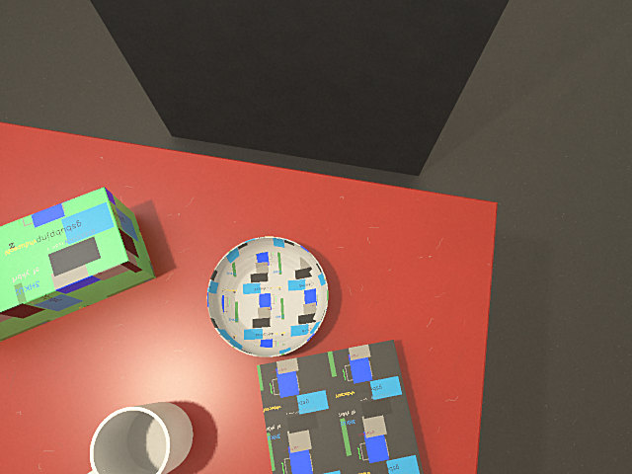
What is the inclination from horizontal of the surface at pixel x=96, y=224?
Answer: 0°
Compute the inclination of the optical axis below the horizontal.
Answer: 74°
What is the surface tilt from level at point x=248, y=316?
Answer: 0°
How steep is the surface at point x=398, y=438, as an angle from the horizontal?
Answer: 0°
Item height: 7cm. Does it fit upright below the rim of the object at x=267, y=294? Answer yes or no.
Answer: no
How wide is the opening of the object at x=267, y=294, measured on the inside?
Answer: 13cm
